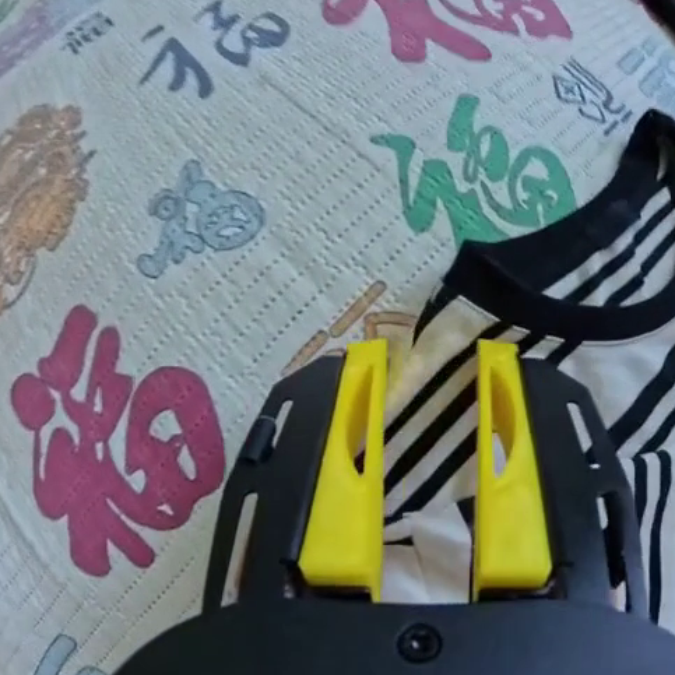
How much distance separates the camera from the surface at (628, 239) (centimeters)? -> 18.2 cm or so.
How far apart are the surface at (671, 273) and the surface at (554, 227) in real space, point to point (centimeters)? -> 8.4 cm
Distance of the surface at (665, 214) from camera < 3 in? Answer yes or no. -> no
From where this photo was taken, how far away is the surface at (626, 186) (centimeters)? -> Roughly 19.0 cm from the viewpoint.
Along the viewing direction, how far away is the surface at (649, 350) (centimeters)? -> 16.7 cm from the camera.
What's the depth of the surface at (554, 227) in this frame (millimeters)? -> I'd say 186 mm.
